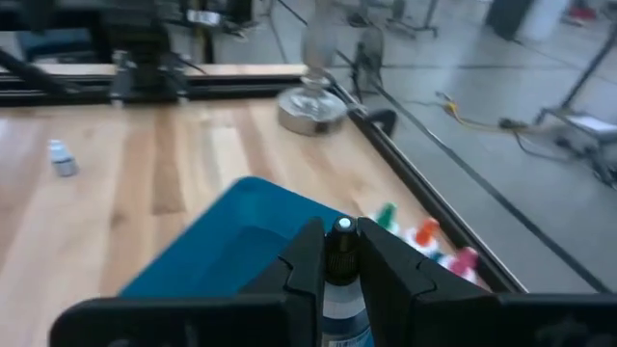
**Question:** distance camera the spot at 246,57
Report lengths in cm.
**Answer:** 301.1 cm

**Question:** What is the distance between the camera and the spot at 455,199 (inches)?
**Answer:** 73.0 in

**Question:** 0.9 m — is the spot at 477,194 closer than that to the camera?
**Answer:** no

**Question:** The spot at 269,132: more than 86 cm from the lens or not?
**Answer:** no

